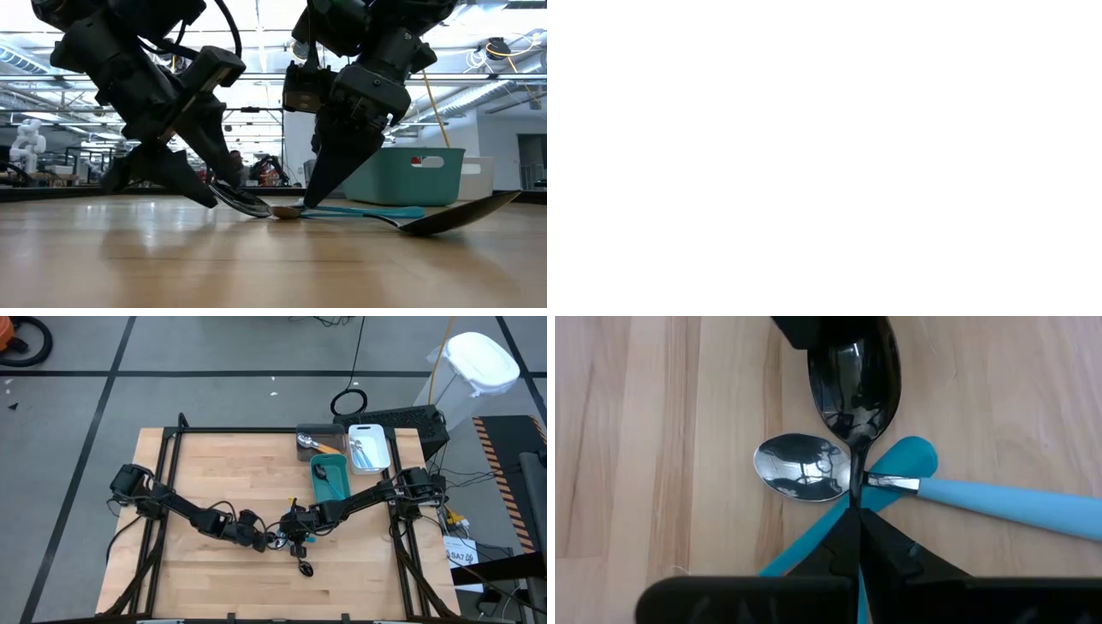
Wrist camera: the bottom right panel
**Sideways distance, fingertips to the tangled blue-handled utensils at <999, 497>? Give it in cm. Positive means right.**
5.5

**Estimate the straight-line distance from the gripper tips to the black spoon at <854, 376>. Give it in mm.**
58

